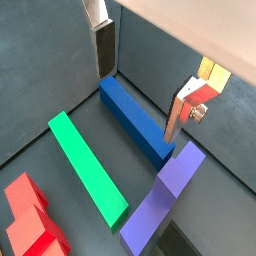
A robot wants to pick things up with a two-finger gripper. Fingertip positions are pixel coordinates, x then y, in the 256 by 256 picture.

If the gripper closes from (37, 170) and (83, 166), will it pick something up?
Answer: No

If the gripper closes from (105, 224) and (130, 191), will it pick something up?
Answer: No

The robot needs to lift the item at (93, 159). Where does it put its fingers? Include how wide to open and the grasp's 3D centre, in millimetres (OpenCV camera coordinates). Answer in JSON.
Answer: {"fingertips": [[72, 181], [98, 156]], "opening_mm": 59, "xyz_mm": [-74, 56, 297]}

